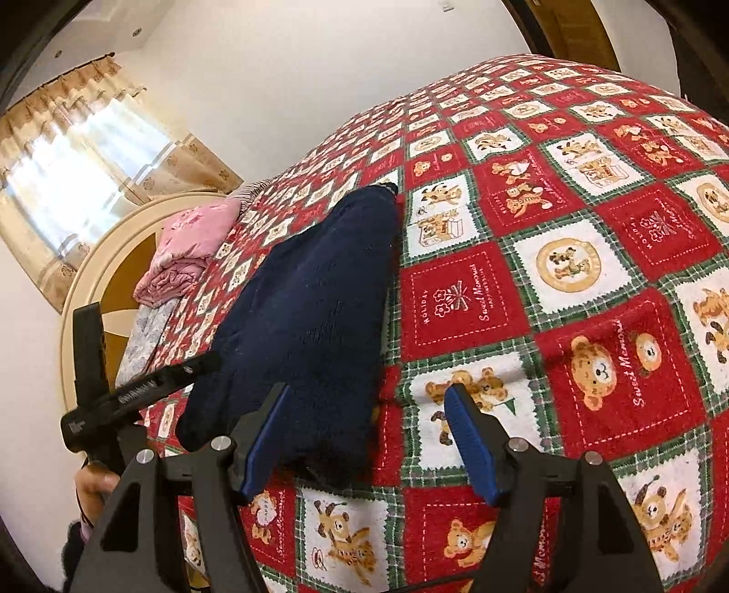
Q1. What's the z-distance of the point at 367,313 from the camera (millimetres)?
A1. 210 mm

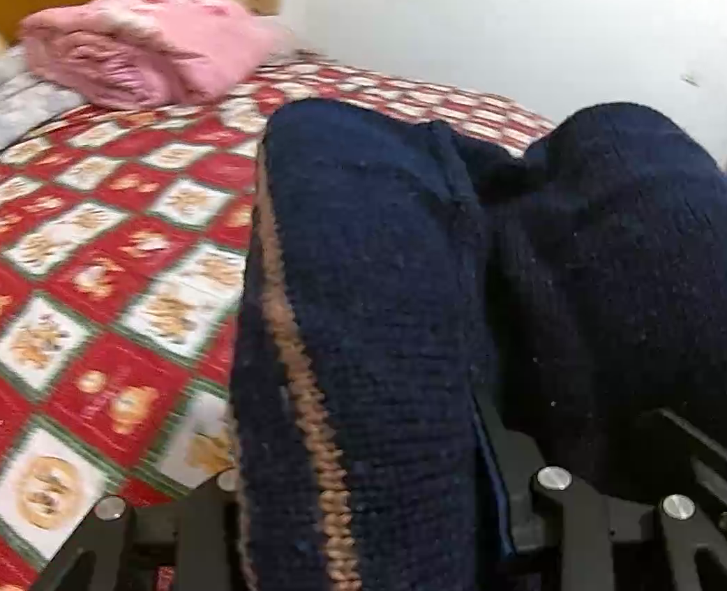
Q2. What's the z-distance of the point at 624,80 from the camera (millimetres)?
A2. 1641 mm

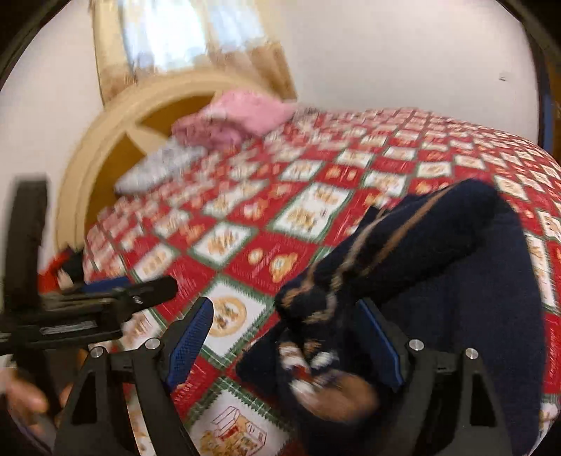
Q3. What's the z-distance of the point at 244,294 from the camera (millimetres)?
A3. 238 mm

